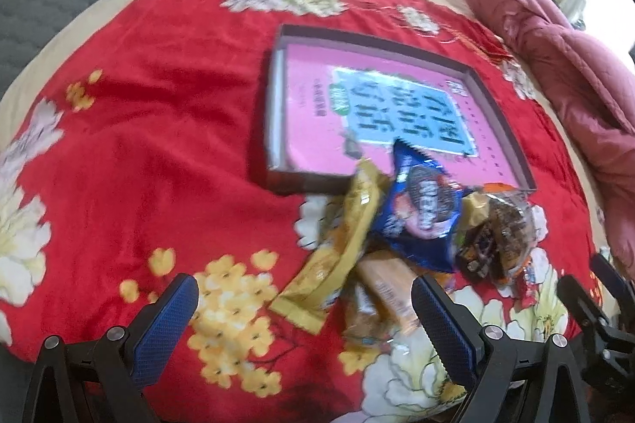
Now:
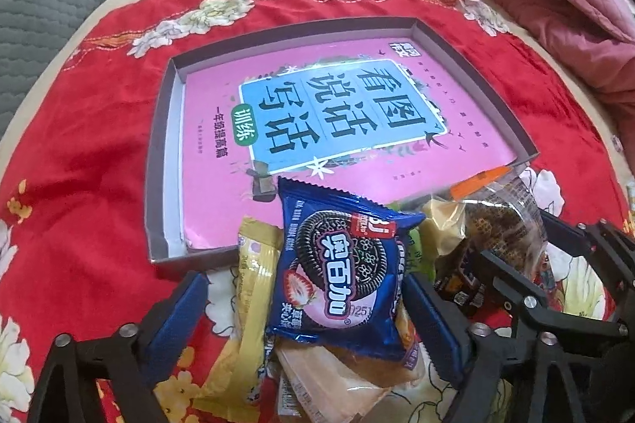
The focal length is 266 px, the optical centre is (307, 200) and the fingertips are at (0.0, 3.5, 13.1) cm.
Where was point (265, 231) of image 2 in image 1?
[373, 172]
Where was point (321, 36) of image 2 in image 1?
[399, 56]
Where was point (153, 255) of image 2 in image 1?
[274, 164]
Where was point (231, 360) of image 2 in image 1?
[331, 260]
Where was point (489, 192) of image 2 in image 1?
[504, 195]
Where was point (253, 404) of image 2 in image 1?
[326, 310]
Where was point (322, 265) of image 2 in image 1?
[419, 197]
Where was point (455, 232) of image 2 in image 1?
[483, 212]
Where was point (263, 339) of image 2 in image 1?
[361, 246]
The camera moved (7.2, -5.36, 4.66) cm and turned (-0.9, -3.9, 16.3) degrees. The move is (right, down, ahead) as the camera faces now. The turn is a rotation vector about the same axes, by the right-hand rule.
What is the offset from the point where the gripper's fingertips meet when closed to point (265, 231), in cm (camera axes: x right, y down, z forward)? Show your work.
Same point in image 1: (373, 172)
Lens distortion: small
Without the rotation = (373, 172) rotated by (0.9, 3.9, -16.3) degrees = (381, 147)
Parallax in x = 381 - 265 = 116 px
Pixels from centre = 381 - 307 = 74 px
Depth = (focal length · move right - pixels from centre · move ahead) / parallax = (266 · 7.2 - 74 · 4.66) / 116 = (1915.2 - 344.84) / 116 = 1570.36 / 116 = 13.5 cm
Right of the camera = (x - centre x) · depth / focal length = (265 - 307) · 13.5 / 266 = -2.1 cm
Down from the camera = (y - centre y) · depth / focal length = (231 - 200) · 13.5 / 266 = 1.6 cm
Offset = (right, down, depth) - fingertips = (-2.1, 1.6, 13.5) - (0.0, 3.5, 13.1) = (-2.1, -1.9, 0.4) cm
Is that point where the fingertips would close? maybe
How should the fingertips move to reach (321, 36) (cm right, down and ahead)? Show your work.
Same point in image 1: (399, 56)
Lens distortion: too large to triangulate
Estimated depth ≈ 26.0 cm
Right of the camera ≈ 1.6 cm
Down from the camera ≈ -18.6 cm
Offset = (right, down, depth) - fingertips = (1.6, -18.6, 26.0) - (0.0, 3.5, 13.1) = (1.6, -22.1, 12.9) cm
Is that point where the fingertips would close? no
